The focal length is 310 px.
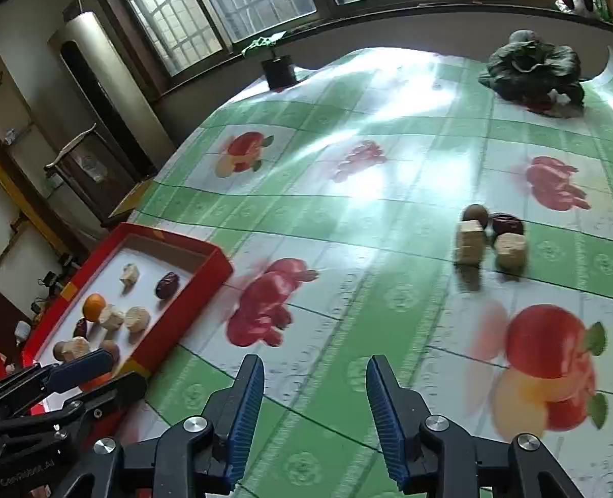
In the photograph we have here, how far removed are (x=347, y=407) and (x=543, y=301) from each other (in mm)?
145

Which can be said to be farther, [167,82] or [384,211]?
[167,82]

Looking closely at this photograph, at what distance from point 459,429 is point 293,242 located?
0.235 meters

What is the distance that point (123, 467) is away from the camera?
5.5 cm

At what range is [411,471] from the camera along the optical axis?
5.9 cm

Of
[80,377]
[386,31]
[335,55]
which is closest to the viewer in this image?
[80,377]

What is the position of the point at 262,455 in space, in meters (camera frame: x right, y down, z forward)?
(-0.027, 0.123, 0.158)

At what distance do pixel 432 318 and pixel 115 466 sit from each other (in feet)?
0.608

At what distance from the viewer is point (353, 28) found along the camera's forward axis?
110.0 cm

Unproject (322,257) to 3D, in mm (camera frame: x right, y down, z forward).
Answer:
(13, 7, 261)

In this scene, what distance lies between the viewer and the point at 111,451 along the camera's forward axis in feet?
0.185

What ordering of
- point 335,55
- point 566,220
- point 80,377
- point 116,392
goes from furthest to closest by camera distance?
point 335,55 > point 566,220 > point 80,377 > point 116,392

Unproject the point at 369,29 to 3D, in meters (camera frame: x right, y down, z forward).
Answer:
(0.259, -0.945, 1.072)

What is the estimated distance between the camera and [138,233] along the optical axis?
0.414m

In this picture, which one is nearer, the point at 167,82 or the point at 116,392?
the point at 116,392

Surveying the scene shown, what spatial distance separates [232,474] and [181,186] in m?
0.468

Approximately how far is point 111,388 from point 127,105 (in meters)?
2.056

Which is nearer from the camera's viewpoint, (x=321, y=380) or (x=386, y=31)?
(x=321, y=380)

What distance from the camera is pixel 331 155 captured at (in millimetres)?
385

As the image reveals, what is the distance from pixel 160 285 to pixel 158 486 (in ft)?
0.869

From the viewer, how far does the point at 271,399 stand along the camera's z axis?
18.4cm

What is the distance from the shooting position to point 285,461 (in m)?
0.151

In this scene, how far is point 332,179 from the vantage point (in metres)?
0.341
